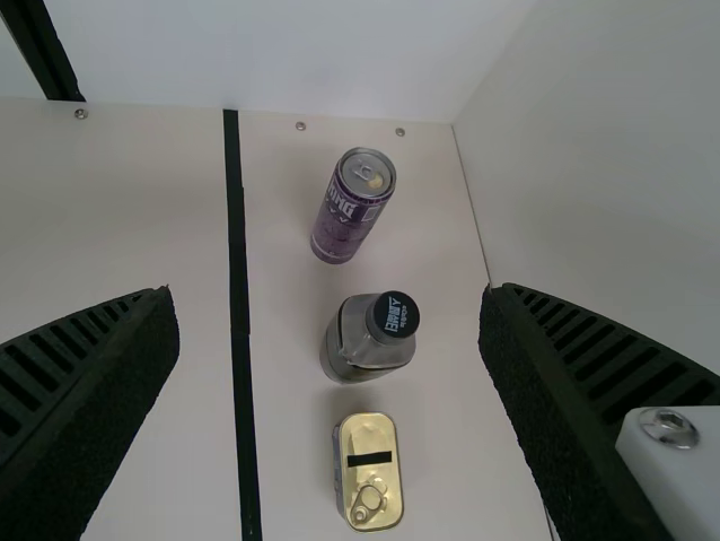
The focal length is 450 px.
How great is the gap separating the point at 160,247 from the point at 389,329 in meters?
0.286

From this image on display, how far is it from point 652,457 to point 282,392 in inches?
16.83

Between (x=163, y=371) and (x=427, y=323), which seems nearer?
(x=163, y=371)

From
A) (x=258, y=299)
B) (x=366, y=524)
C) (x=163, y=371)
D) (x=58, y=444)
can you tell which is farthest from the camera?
(x=258, y=299)

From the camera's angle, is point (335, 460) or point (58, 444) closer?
point (58, 444)

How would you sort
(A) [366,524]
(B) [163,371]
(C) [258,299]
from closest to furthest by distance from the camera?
(B) [163,371] → (A) [366,524] → (C) [258,299]

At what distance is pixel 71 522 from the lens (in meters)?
0.065

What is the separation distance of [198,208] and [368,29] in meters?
0.275

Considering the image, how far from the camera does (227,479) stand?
0.414 meters

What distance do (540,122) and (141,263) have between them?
0.454 meters

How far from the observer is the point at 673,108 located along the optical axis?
0.341 metres

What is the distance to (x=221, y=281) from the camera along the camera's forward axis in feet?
1.579

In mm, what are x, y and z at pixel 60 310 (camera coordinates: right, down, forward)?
(-294, 39, 431)

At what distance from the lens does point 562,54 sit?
0.444 meters

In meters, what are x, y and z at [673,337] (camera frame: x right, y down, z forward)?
(0.251, 0.053, 0.351)

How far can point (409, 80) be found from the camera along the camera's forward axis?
0.564 meters

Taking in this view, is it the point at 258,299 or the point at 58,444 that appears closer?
the point at 58,444

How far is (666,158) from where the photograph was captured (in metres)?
0.349

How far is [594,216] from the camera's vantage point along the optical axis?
42.0 centimetres

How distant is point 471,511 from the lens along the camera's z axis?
46.1 cm

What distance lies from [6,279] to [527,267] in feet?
1.791

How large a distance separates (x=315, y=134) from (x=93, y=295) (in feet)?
1.065

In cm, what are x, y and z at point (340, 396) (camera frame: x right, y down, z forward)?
(-2.1, 13.4, 46.9)
